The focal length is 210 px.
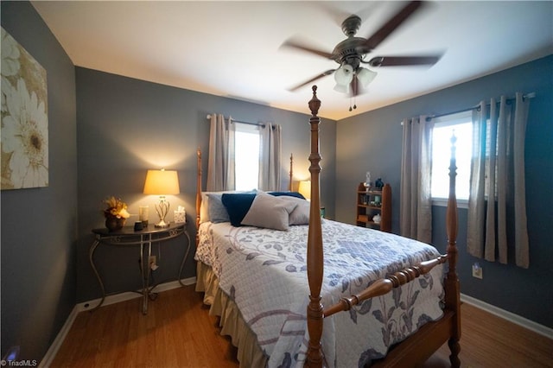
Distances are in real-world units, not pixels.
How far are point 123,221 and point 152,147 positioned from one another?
904 millimetres

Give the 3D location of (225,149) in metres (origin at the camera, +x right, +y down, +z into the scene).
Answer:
(-0.70, -0.47, 2.84)

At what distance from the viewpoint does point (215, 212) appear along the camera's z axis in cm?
236

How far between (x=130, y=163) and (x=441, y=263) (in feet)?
10.1

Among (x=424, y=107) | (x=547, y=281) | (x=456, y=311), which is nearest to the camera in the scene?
(x=456, y=311)

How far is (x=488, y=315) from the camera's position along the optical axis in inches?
82.3

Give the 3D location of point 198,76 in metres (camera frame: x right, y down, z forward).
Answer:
(-0.89, -1.22, 2.34)

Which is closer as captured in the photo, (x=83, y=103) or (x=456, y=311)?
(x=456, y=311)

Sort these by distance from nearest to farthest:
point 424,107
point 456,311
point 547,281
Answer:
1. point 456,311
2. point 547,281
3. point 424,107

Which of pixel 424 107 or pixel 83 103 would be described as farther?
pixel 424 107

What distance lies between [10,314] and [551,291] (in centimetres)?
395

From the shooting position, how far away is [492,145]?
82.6 inches

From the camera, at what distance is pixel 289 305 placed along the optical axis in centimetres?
103

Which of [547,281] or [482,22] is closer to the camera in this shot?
[482,22]

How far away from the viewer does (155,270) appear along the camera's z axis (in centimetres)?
246

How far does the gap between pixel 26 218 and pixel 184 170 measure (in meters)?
1.50

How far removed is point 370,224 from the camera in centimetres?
329

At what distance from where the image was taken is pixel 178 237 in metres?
2.60

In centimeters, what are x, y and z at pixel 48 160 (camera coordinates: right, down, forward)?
(-165, -17, 150)

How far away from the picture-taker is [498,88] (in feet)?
7.04

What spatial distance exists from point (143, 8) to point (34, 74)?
805 millimetres

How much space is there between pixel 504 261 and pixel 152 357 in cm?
320

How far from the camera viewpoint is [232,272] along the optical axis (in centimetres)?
158
